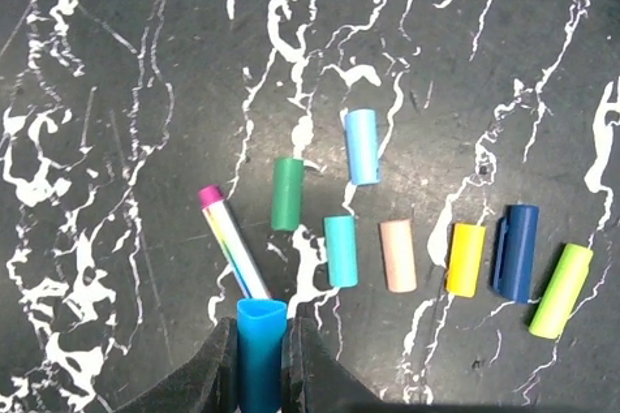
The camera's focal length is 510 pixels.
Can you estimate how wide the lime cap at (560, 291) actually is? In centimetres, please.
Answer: 1.3 centimetres
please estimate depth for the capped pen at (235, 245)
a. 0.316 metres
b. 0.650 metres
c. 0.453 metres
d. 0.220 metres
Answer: d.
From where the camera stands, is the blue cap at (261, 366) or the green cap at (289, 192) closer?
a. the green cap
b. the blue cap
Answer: b.
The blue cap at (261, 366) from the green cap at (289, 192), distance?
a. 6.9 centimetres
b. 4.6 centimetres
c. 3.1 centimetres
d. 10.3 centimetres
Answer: d.
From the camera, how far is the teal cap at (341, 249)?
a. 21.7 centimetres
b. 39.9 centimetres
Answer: a.
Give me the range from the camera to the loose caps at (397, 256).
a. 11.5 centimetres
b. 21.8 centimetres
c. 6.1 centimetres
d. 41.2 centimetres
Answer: b.
